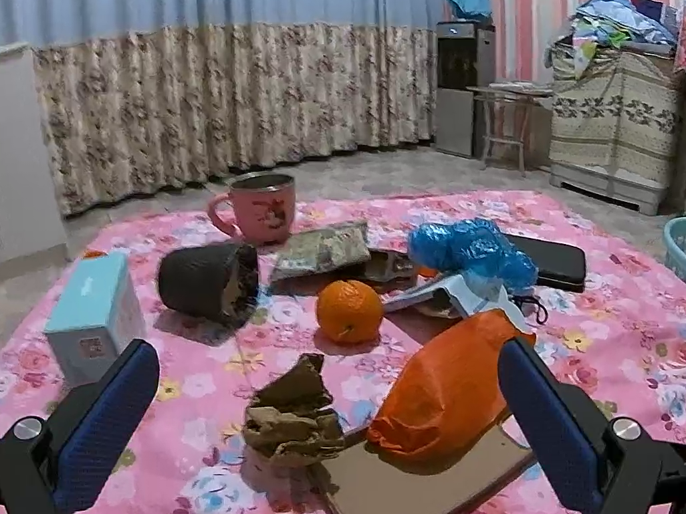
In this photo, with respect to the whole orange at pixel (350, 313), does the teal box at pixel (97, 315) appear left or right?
left
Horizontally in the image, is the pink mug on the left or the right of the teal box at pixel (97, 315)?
right
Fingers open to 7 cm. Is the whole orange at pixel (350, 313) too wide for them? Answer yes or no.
no
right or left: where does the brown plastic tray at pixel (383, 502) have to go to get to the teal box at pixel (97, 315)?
left
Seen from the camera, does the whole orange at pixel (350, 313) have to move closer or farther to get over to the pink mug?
farther
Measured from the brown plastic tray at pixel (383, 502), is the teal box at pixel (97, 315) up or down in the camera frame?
up
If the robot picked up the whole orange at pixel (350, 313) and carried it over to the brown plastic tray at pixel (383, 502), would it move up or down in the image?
down
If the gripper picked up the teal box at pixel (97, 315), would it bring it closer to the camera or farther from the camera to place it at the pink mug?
farther
